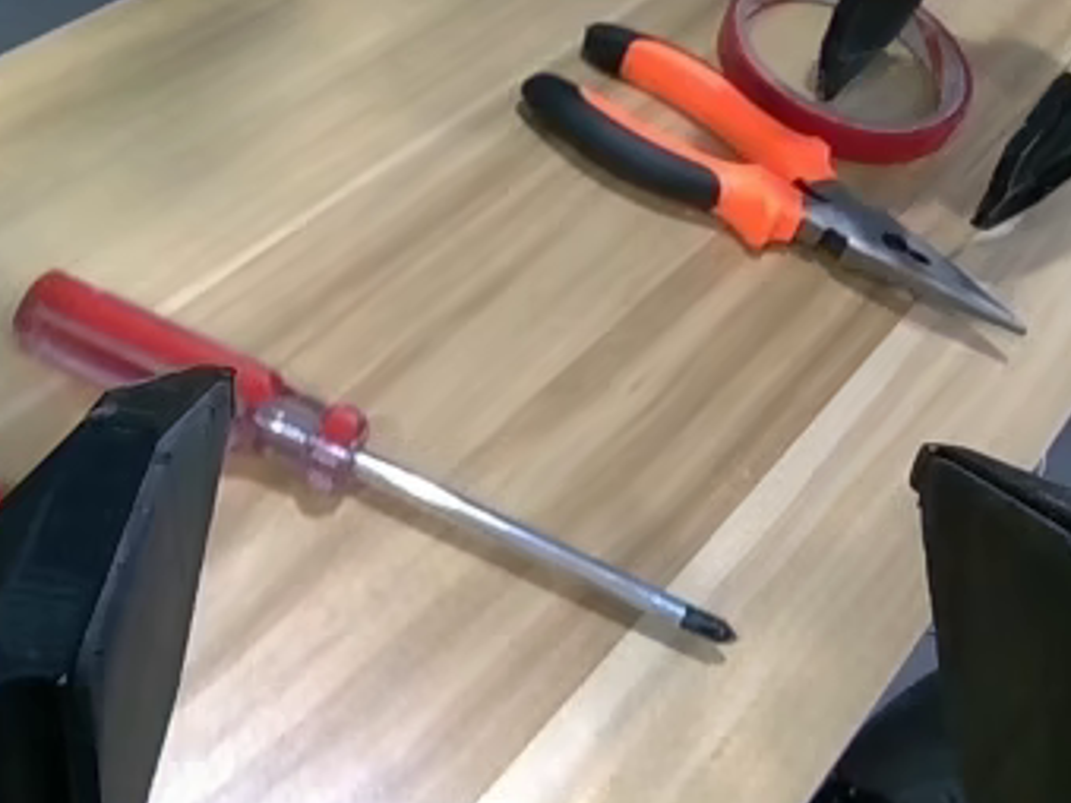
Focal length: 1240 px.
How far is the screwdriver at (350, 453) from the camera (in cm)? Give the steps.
Real size ≈ 18.6 cm
Opposite edges: (22, 300), (734, 633)
Size in the image = √((734 − 22)² + (633 − 300)²) = 786 px
Depth = focal length × real size ÷ size in the image = 1240 × 18.6 ÷ 786 = 29.3 cm
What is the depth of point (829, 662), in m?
0.291
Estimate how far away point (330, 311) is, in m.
0.335
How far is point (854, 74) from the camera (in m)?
0.395
